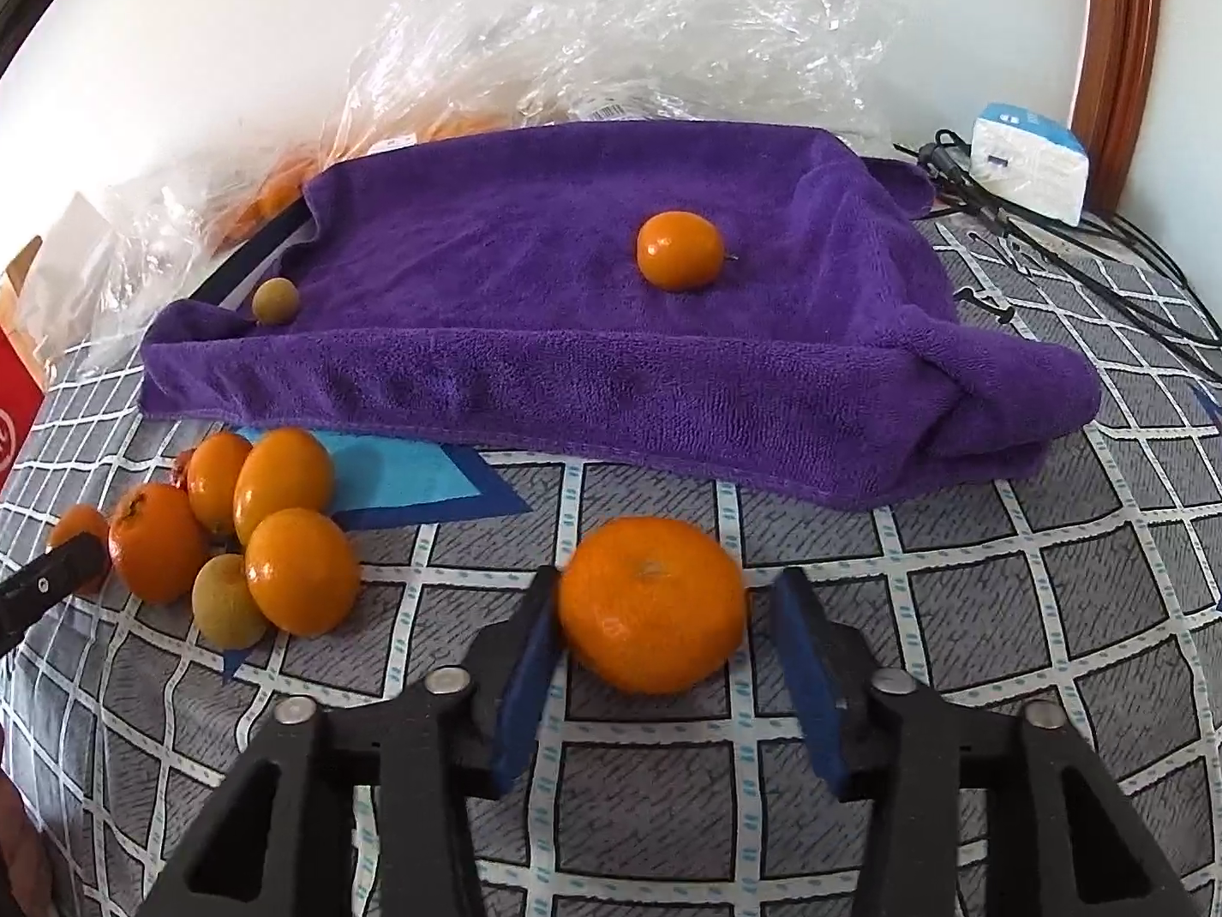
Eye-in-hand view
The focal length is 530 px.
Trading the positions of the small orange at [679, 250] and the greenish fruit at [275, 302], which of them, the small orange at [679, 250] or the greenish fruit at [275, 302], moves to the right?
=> the greenish fruit
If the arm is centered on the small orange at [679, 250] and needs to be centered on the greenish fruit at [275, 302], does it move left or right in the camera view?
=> left
